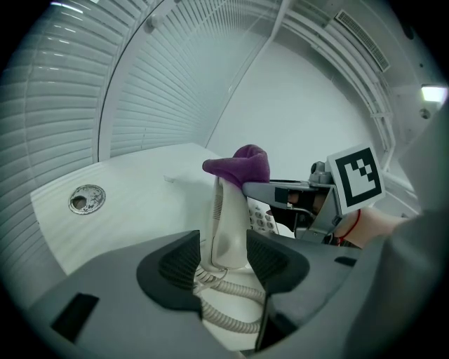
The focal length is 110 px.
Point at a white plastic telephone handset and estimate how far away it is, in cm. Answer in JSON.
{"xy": [225, 247], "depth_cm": 11.8}
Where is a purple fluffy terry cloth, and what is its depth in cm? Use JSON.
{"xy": [248, 166], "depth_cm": 16.1}
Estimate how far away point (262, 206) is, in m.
0.246
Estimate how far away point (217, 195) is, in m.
0.193
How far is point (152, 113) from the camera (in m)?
0.284
